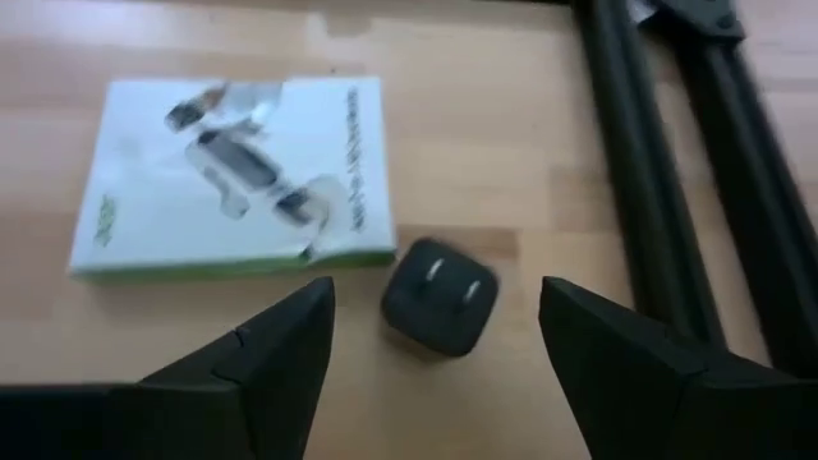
**Question:** To get the black plug onto the white packet, is the required image direction down or up?
**Answer:** up

**Question:** If we moved the white packet instead of the camera, which way sideways would it need to go to be horizontally centred in the photo?
**Answer:** right

**Question:** Looking at this image, is the white packet placed to the right or the left of the black plug?
**Answer:** left

**Question:** In terms of width, is the black plug larger than 2 cm?
**Answer:** yes

